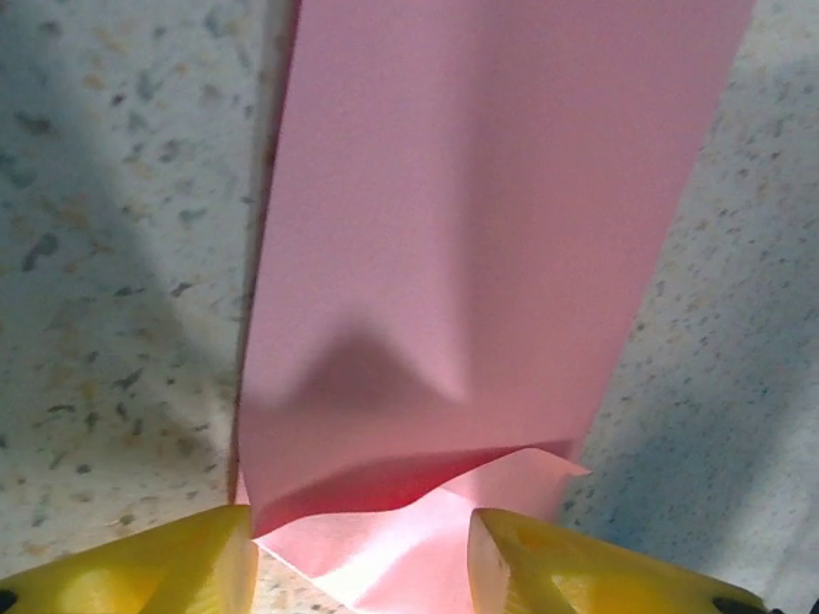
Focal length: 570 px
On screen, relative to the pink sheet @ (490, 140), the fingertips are lower.
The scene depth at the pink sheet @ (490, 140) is 9.5 cm.
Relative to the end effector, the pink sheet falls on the right.
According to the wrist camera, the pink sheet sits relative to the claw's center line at 5.8 cm up.
